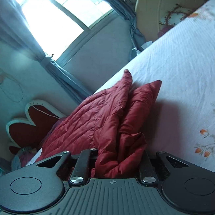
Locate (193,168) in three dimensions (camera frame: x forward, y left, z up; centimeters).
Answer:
(5.5, -5.3, -3.7)

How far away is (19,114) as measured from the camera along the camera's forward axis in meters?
1.341

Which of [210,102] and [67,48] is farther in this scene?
[67,48]

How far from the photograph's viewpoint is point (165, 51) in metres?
0.297

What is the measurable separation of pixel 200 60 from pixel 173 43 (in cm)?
14.1

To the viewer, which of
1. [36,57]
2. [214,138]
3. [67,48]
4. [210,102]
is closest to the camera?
[214,138]

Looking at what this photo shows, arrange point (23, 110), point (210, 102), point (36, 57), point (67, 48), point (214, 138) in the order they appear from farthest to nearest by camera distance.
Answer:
point (23, 110)
point (67, 48)
point (36, 57)
point (210, 102)
point (214, 138)

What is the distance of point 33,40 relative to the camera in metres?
0.871

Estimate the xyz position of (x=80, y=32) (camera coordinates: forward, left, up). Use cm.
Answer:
(108.2, 28.2, 77.1)

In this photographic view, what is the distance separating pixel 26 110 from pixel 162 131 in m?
1.560

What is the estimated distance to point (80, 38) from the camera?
109.4cm

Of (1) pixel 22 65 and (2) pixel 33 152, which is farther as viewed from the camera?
(2) pixel 33 152

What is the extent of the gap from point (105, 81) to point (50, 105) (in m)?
0.707

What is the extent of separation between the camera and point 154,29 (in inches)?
39.27

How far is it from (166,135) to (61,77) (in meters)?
1.116

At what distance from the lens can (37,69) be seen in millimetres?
1143

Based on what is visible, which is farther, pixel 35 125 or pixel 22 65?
pixel 35 125

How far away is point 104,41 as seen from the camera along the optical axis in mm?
1123

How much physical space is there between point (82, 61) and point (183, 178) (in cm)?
130.3

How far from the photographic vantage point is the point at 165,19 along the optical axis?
909 millimetres

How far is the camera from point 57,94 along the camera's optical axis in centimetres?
133.1

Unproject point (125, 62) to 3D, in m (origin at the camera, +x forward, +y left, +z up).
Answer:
(1.259, -0.191, 0.488)

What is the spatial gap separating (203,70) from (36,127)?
1711 millimetres
